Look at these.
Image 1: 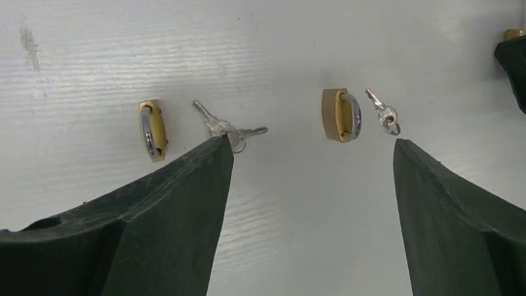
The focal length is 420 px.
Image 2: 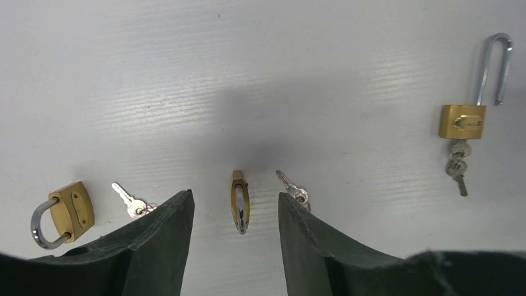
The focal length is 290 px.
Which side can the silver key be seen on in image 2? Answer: right
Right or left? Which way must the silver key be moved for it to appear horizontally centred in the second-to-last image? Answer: left
